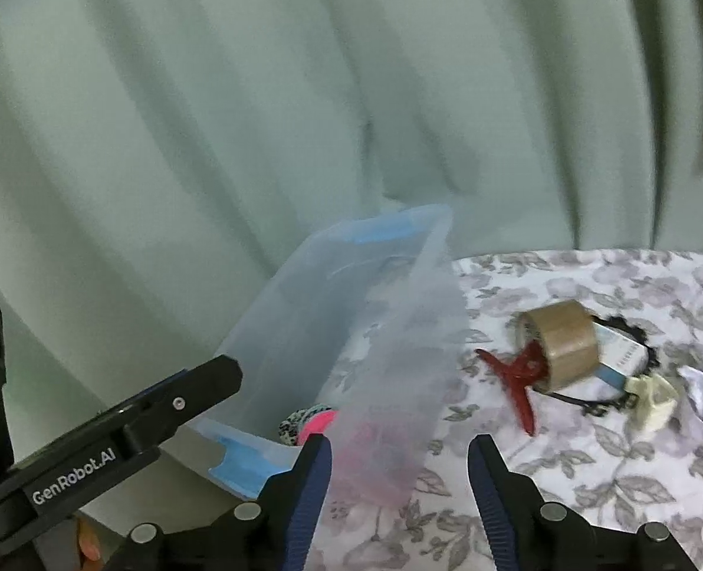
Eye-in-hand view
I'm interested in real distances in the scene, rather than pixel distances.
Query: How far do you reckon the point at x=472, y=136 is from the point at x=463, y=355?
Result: 266 mm
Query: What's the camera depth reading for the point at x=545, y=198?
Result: 423 mm
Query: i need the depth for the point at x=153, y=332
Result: 384 mm
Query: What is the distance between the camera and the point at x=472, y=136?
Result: 393 mm
